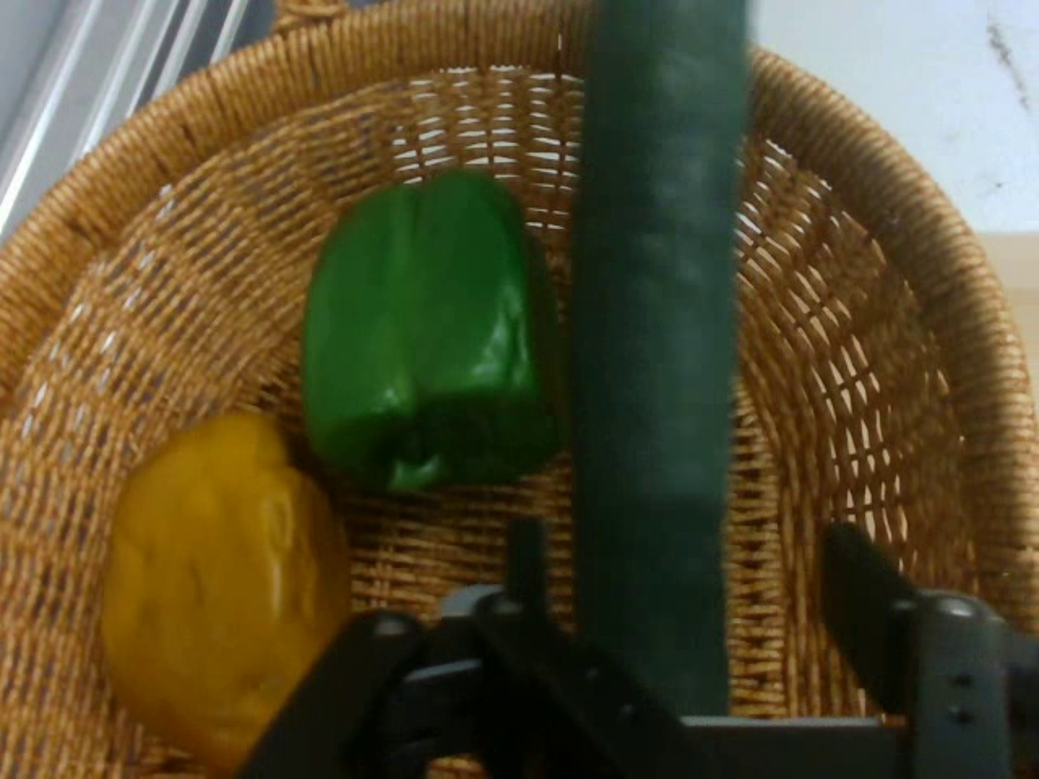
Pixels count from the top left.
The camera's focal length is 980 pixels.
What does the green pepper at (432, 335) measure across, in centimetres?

I'd estimate 6.6 cm.

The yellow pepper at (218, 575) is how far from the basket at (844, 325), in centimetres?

About 16.8 cm, straight-line.

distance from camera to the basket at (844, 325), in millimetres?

I'd estimate 256 mm.

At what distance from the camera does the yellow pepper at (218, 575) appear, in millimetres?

Close to 234 mm.

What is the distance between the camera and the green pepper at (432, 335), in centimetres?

23.6 cm.

